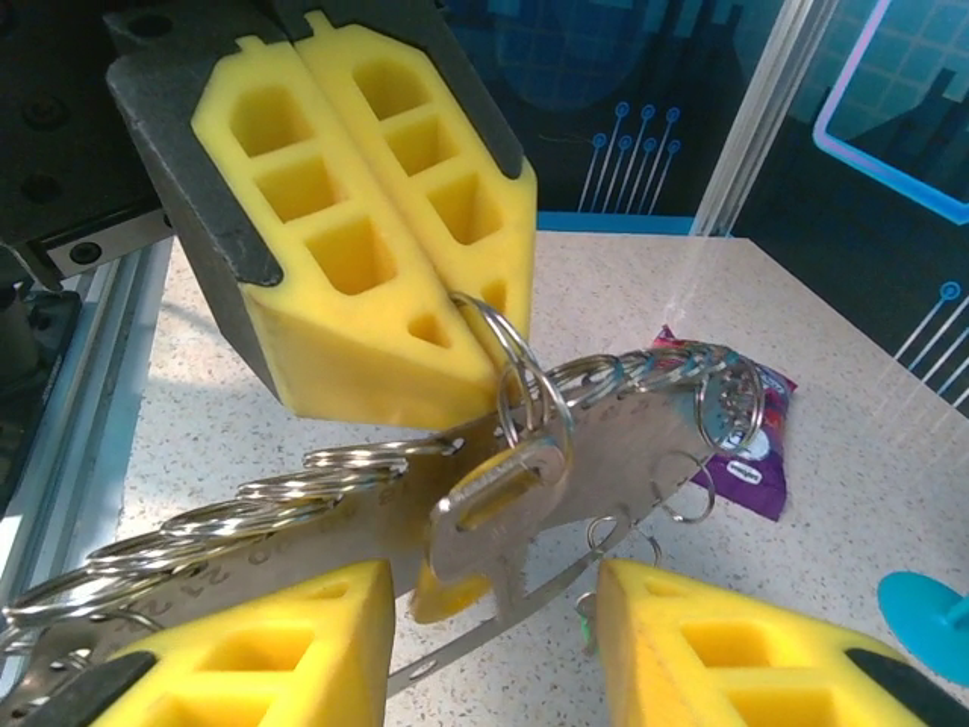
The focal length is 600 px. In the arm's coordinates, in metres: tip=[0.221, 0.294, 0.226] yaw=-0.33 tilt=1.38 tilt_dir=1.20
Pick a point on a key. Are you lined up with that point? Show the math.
Key: at (488, 508)
Spot straight below the gripper: below the picture
Offset right in the picture ≈ -0.003 m
Offset up in the picture ≈ 0.005 m
Picture right, in the arm's axes = (cos(yaw), sin(yaw)) = (cos(-0.33), sin(-0.33)) = (0.946, -0.324)
Picture up, in the arm's axes = (-sin(yaw), cos(yaw)) = (0.324, 0.946)
Move = offset right × picture right + offset up × picture up = -0.003 × (0.946, -0.324) + 0.005 × (0.324, 0.946) = (-0.001, 0.006) m
New position = tip + move = (0.221, 0.294) + (-0.001, 0.006) = (0.220, 0.300) m
Distance to move = √((-0.001)² + 0.006²) = 0.006 m
Lined up (within 0.02 m)? 0.006 < 0.02, so yes
